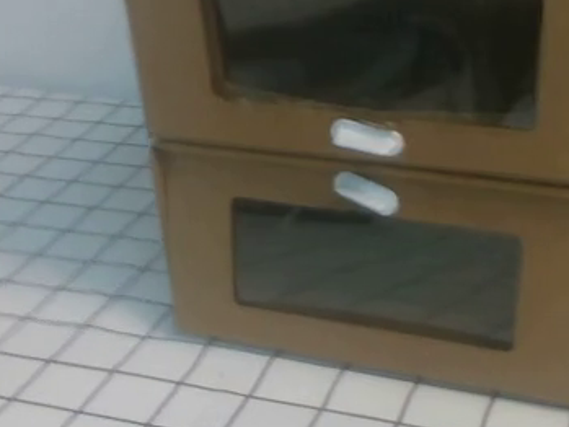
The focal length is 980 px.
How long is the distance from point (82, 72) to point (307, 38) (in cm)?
58.3

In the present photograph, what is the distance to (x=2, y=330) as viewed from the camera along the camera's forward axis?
27.39 inches

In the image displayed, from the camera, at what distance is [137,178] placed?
2.922 feet

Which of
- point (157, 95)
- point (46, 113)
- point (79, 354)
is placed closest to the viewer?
point (157, 95)

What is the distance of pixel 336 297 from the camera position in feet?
1.947

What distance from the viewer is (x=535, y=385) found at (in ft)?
1.830

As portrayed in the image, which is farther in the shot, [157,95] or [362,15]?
[157,95]

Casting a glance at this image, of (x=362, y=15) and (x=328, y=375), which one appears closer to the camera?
(x=362, y=15)

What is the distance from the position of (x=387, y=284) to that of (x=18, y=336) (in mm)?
269

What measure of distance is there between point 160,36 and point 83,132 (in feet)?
1.551

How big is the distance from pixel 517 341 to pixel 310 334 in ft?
0.437

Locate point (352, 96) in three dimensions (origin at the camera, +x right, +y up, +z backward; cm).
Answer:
(3.6, 6.1, -51.6)

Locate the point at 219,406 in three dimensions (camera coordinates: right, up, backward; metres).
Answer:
(-0.040, -0.117, -0.595)

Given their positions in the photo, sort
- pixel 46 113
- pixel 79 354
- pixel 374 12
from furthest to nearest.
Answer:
pixel 46 113 > pixel 79 354 > pixel 374 12

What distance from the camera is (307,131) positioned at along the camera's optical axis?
53.4cm

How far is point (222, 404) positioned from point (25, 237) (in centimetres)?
29.3

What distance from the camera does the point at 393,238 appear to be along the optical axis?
1.820 feet

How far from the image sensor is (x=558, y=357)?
542 mm

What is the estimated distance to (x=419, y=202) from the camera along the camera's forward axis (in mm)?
531

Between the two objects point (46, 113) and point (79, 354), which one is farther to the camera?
point (46, 113)

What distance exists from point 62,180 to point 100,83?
0.582 feet

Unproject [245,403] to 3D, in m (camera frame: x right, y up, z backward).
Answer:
(-0.024, -0.115, -0.595)

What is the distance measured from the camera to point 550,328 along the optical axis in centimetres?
53.6
